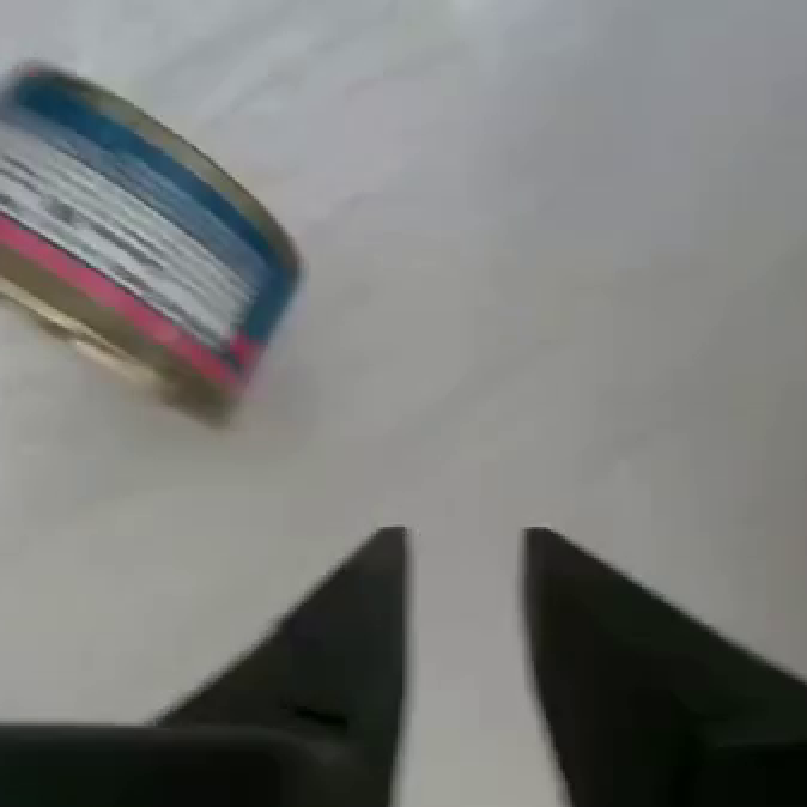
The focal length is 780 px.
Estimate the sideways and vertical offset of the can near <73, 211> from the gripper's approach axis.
71 millimetres left; 46 millimetres up
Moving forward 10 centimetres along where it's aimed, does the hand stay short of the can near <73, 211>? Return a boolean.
false
